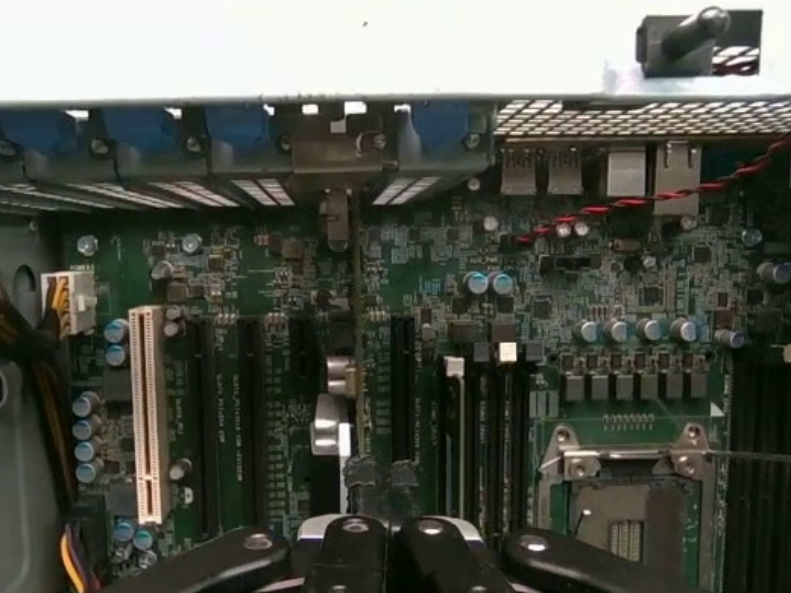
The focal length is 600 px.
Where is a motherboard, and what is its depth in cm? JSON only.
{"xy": [456, 355], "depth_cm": 24.6}
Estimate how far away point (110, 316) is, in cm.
24.1
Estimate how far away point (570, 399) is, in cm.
24.4
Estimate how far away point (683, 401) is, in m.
0.250
